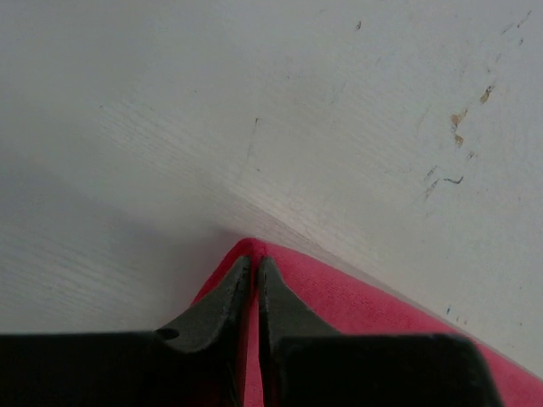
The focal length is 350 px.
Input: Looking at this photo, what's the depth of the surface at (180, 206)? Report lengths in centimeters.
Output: 18.8 centimeters.
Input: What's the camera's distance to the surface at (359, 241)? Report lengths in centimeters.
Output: 21.7 centimeters.
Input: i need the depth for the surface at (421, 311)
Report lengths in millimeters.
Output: 231 millimeters.
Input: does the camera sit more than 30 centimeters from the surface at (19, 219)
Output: No.
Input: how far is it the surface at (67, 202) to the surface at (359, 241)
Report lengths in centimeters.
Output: 16.5 centimeters.
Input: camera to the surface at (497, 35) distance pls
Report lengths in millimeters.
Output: 242 millimeters.
